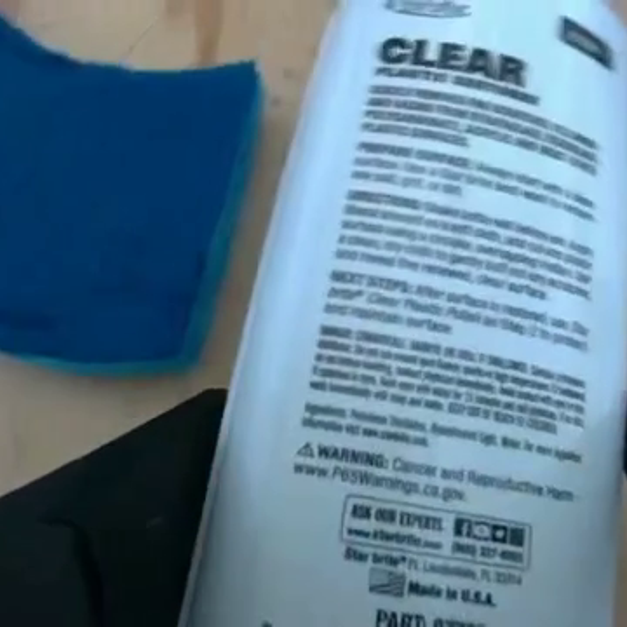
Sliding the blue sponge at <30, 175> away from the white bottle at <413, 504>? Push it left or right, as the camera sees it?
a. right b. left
b
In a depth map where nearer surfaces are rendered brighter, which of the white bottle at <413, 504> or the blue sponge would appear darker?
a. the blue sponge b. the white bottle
a
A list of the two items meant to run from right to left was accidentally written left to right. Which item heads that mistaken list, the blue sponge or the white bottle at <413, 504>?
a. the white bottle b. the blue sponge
b
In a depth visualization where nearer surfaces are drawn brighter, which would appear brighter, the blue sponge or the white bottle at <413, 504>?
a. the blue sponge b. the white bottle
b
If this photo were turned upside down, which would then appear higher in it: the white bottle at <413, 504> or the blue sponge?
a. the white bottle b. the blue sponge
a
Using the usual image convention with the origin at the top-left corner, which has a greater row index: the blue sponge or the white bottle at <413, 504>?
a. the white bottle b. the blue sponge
a
